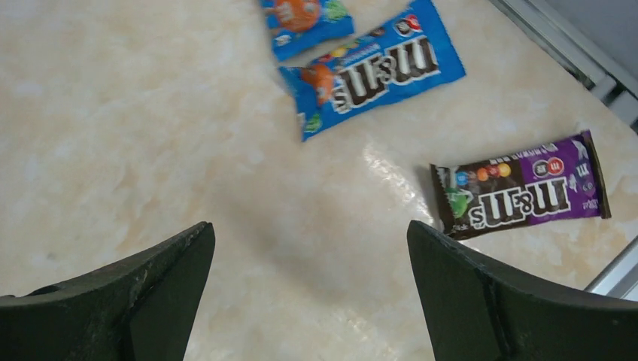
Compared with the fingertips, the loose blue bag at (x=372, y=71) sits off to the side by 1.6 inches right.
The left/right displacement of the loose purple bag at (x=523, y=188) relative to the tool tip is 5.6 inches right.
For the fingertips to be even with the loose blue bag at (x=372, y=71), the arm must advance 4.6 inches.
